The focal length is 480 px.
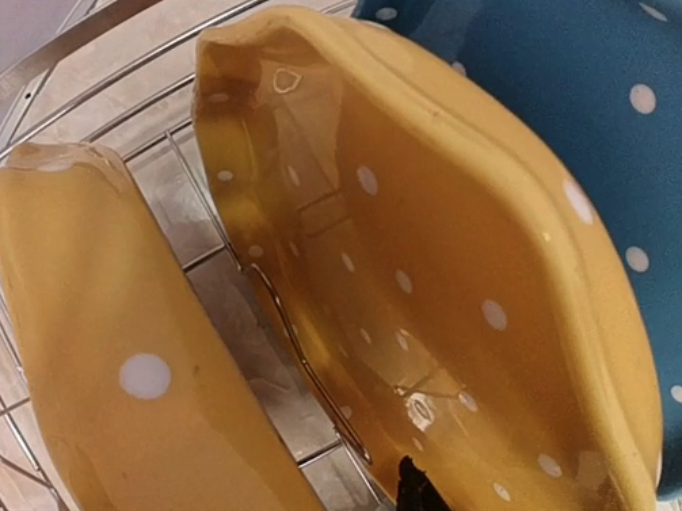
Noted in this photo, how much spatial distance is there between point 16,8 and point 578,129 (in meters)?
0.301

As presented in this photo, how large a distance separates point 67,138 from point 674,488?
312mm

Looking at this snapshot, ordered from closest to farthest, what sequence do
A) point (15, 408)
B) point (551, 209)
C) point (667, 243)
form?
1. point (551, 209)
2. point (667, 243)
3. point (15, 408)

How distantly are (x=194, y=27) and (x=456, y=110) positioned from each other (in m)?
0.227

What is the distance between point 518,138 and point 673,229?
0.192ft

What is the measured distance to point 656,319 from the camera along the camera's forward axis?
0.350 ft

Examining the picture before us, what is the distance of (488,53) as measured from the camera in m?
0.119

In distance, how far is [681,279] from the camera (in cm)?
9.6

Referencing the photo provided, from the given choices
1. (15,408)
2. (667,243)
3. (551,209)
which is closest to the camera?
(551,209)

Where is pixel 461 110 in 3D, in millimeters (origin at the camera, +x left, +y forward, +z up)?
(-18, 68, 21)

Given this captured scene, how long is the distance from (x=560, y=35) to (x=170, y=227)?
0.664 ft

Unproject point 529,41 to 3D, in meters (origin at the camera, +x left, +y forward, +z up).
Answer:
(-0.047, 0.104, 0.052)

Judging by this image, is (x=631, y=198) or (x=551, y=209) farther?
(x=631, y=198)

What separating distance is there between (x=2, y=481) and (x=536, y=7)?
0.349 m

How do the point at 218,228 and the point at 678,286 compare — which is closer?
the point at 678,286

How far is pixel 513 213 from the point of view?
0.206ft

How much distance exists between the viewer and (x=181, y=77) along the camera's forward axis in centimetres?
24.1

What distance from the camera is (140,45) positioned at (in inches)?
9.43

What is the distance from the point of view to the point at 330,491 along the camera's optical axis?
244 mm

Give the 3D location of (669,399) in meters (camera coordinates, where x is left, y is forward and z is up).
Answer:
(-0.092, 0.109, -0.040)

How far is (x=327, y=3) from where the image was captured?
0.817 ft

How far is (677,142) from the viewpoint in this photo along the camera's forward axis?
8.2 centimetres
